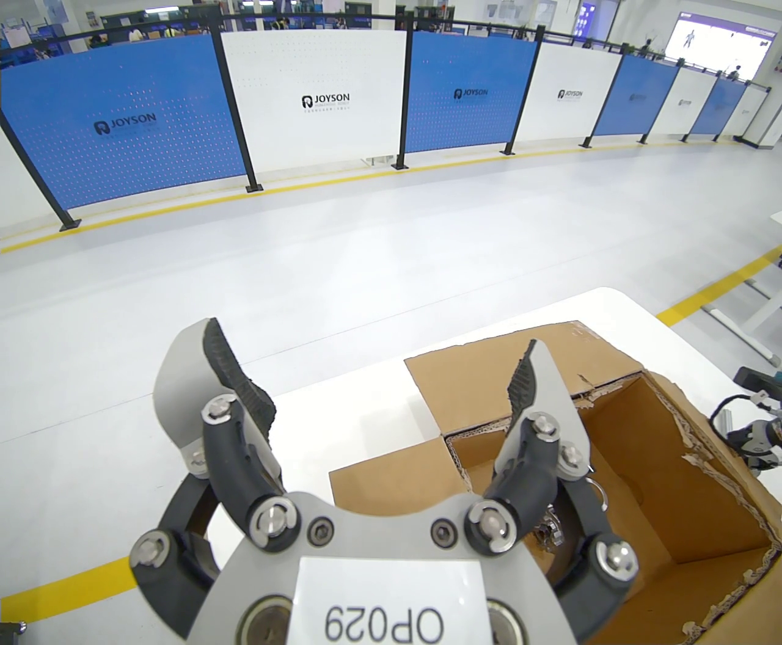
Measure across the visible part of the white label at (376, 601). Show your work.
Actual size ≈ 4.2 cm
Edges: (292, 601), (486, 601)
Size in the image = 486 − 292 = 194 px
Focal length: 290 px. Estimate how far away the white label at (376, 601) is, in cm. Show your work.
Distance from the camera = focal length × actual size / size in the image = 290 × 4.2 / 194 = 6.3 cm
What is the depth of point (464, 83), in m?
2.574
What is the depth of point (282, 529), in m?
0.069
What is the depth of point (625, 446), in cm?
41.2
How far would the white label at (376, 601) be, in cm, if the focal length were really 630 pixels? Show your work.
Distance from the camera = focal length × actual size / size in the image = 630 × 4.2 / 194 = 13.6 cm
